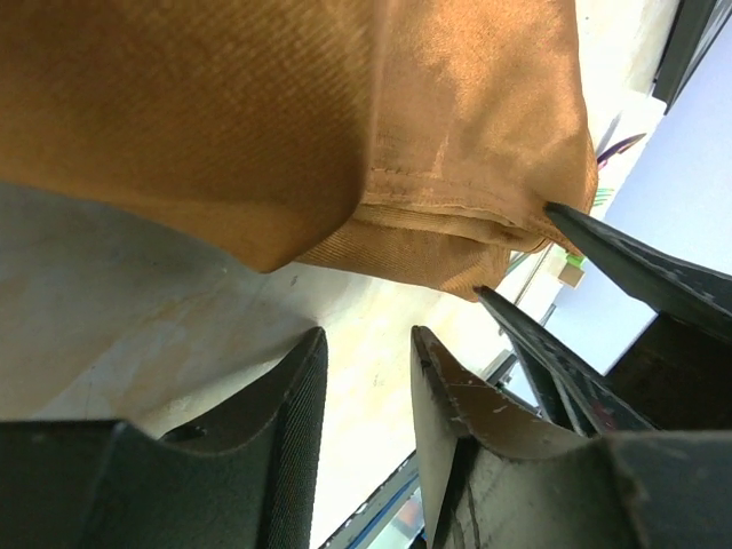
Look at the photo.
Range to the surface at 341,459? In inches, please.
10 inches.
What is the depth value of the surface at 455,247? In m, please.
0.18 metres.
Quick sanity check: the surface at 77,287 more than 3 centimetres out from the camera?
Yes.
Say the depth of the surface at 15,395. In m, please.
0.07 metres.
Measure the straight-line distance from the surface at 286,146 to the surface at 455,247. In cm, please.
12 centimetres.
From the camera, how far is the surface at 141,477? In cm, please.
4 centimetres.
